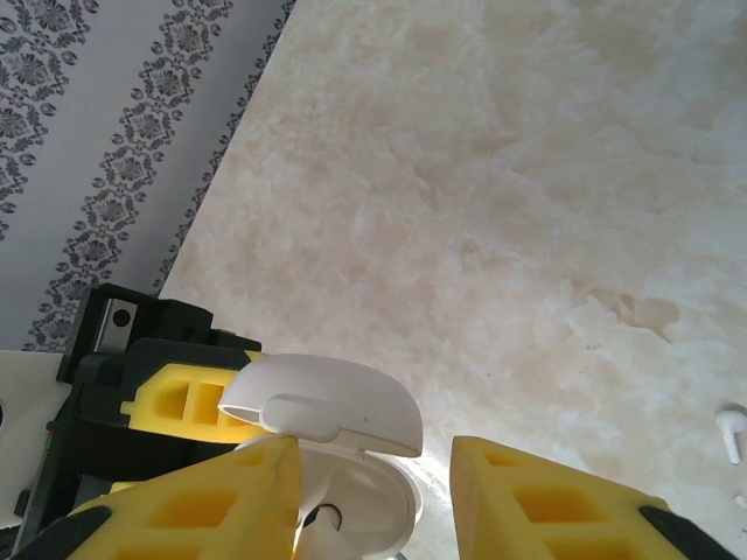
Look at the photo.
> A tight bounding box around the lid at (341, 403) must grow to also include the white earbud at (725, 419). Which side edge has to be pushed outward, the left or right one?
right
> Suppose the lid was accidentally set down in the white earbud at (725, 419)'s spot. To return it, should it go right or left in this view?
left
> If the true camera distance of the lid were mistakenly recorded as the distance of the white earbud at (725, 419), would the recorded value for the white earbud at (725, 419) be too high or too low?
too low
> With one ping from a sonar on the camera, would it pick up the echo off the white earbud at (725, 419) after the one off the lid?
yes
